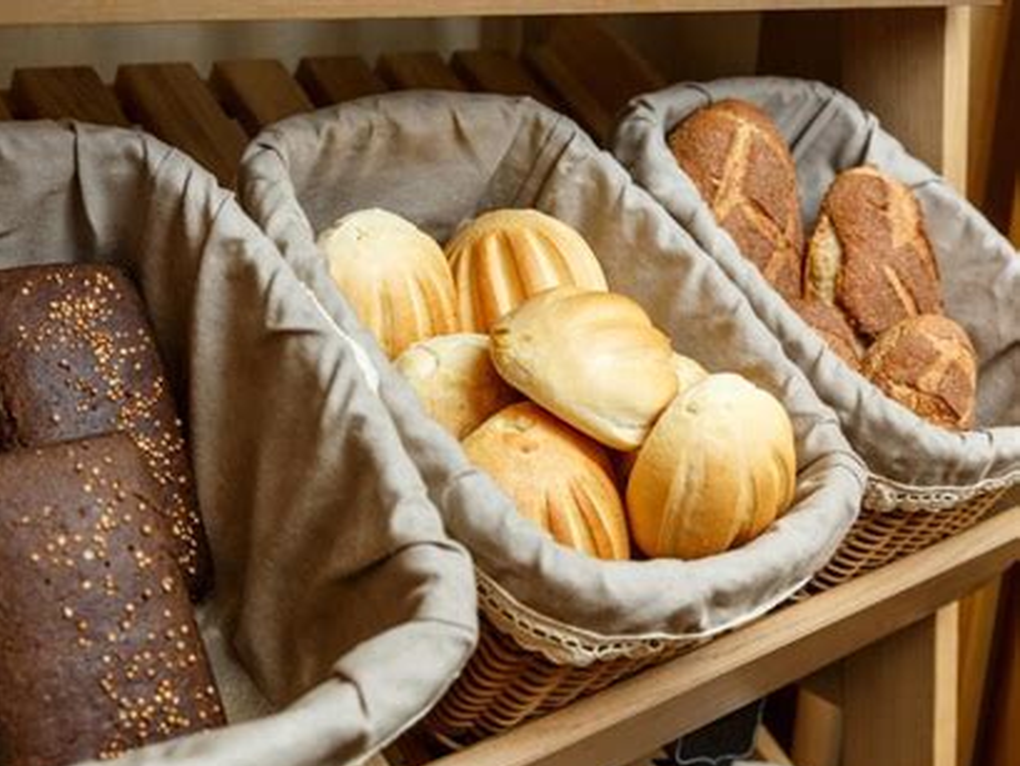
Q1. Does the round bread bun located at 712,470 measure less than 5 cm from side to side?
[A] Yes [B] No
A1. B

Q2. Teleop here, how wide is the white bread roll located at 589,363 so I can set the jaws?
[A] 9 cm [B] 17 cm
A2. A

